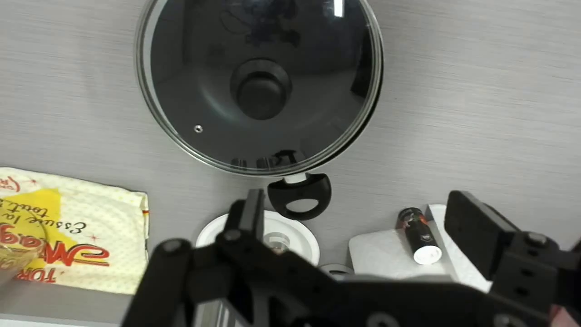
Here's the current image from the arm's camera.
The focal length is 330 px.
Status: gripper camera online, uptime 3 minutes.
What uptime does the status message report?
3 minutes
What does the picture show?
It shows a top-down view of a lidded pan, a printed package and a few small items on a grey surface, with a black gripper in the foreground.
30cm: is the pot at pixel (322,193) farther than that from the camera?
Yes
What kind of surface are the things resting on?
They are on a flat, light grey surface with a fine streaked grain.
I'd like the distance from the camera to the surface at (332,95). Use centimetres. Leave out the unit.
42.3
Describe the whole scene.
Seen from above, a round pan with a glass lid and a black handle sits on a grey surface. A white and yellow package with red lettering lies at the left, and a white round item and a small dark cylinder with a white end are lower down. Black gripper parts cover some of the bottom of the view.
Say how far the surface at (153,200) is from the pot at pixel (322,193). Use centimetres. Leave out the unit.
33.3
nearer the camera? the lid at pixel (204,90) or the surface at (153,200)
lid at pixel (204,90)
